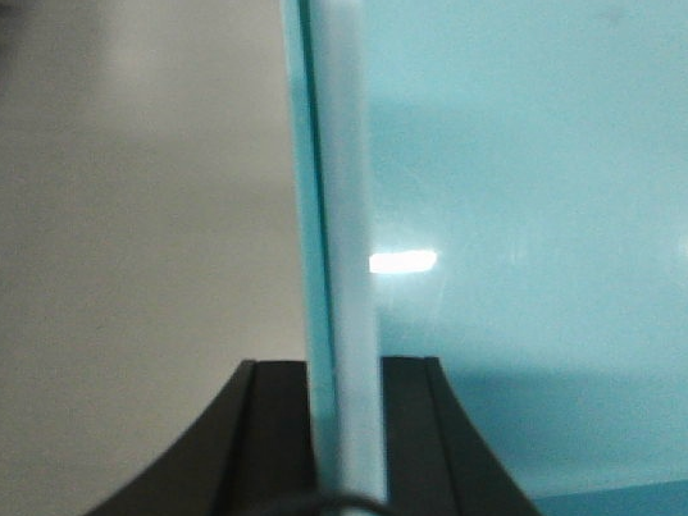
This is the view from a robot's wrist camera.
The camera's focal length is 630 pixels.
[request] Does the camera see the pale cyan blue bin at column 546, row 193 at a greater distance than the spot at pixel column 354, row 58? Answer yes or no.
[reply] yes
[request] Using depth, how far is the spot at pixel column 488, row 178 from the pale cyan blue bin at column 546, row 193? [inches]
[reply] approx. 0.7 inches
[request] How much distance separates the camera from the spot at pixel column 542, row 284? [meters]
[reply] approx. 0.178 meters
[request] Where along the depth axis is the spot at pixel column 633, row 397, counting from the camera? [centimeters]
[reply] approx. 18.8 centimeters
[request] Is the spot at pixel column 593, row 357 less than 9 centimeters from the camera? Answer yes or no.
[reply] no
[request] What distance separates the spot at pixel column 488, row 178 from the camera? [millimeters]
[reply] approx. 175 millimeters
